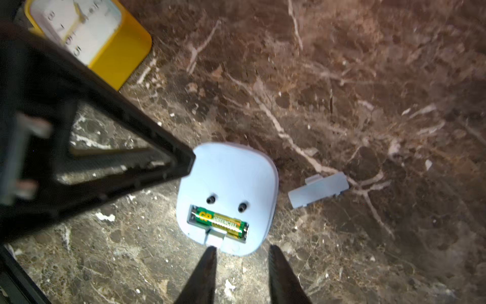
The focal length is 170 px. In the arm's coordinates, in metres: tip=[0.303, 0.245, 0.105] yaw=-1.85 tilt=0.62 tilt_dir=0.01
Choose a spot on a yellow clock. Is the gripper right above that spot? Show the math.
Yellow clock: at (115, 52)
Spot straight below the gripper: (253, 227)
Offset right in the image ≈ -0.162 m
Offset up in the image ≈ 0.173 m
Image right, in the arm's axes = (cos(yaw), sin(yaw)) = (cos(-1.85), sin(-1.85)) = (-0.276, -0.961)
Image up, in the arm's axes = (-sin(yaw), cos(yaw)) = (0.961, -0.276)
Move = offset right · image right + offset up · image up = -0.162 · (-0.276, -0.961) + 0.173 · (0.961, -0.276) = (0.211, 0.108) m
Goal = tip + move = (0.303, 0.245) + (0.211, 0.108) = (0.514, 0.353) m
Length of the move = √(0.211² + 0.108²) = 0.237 m
Lined up (within 0.02 m)? 0.237 ≥ 0.02, so no
